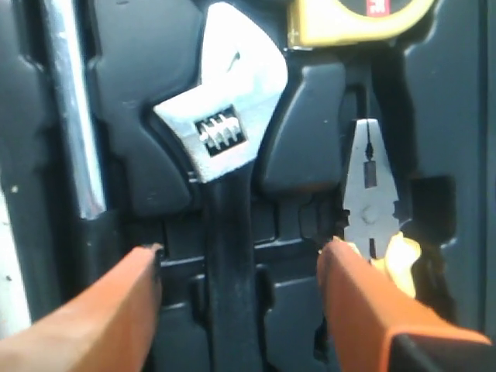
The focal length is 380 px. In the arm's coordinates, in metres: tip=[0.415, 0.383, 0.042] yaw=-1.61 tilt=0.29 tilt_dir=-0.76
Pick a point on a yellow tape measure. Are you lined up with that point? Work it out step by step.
Yellow tape measure: at (318, 22)
Where the gripper would land: (230, 242)
Error right in the image ≈ 0.031 m
Error up in the image ≈ 0.082 m
Image right, in the arm's axes = (cos(yaw), sin(yaw)) = (cos(-1.61), sin(-1.61)) = (-0.039, -0.999)
Image up, in the arm's axes = (-sin(yaw), cos(yaw)) = (0.999, -0.039)
Move = error right × image right + error up × image up = 0.031 × (-0.039, -0.999) + 0.082 × (0.999, -0.039) = (0.081, -0.034) m
New position = tip + move = (0.415, 0.383) + (0.081, -0.034) = (0.496, 0.349) m
Distance to move = √(0.081² + (-0.034)²) = 0.088 m
Lined up (within 0.02 m)? 0.088 ≥ 0.02, so no
